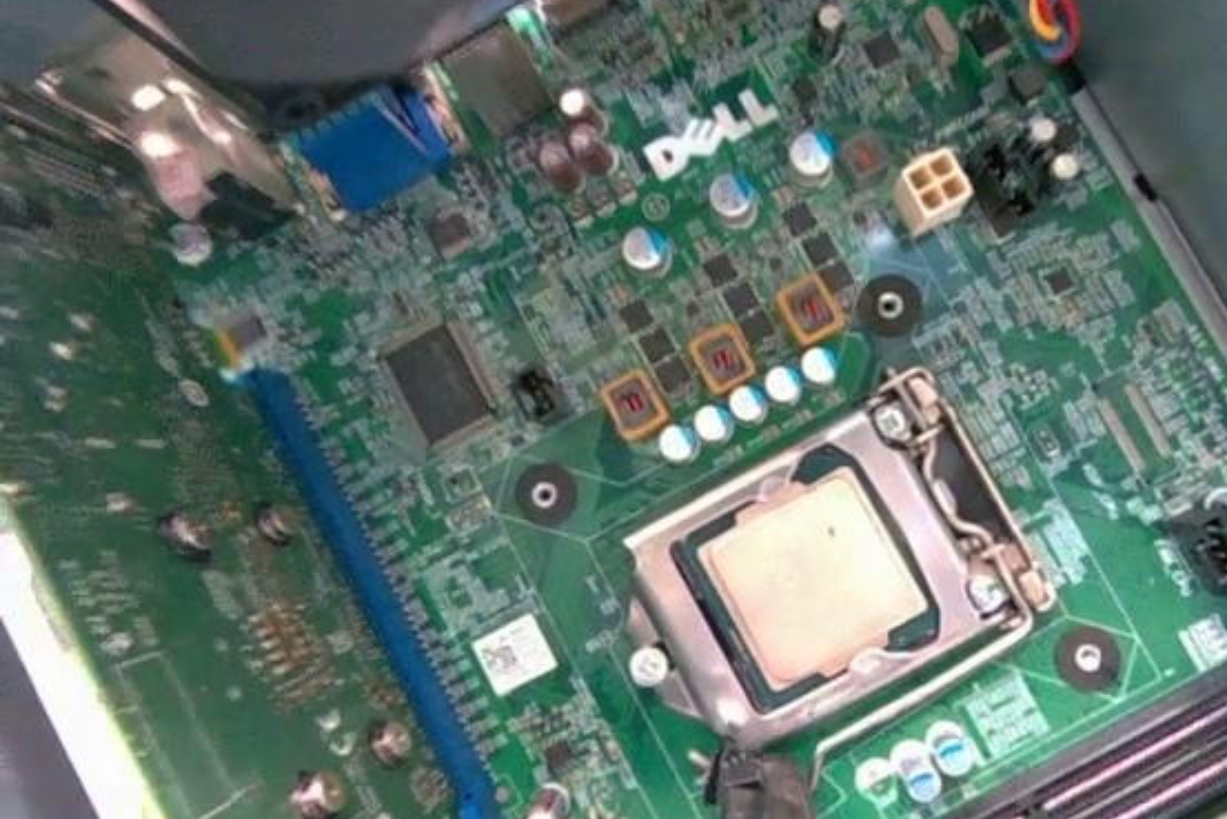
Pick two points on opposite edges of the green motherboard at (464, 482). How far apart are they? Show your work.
Real span ≈ 18.5 cm
Edge pixels: (53, 605), (1172, 273)
Span in the image = √((1172 - 53)² + (605 - 273)²) = 1167 px
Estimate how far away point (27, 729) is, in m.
0.099
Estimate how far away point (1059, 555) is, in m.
0.165
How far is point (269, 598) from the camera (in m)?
0.135
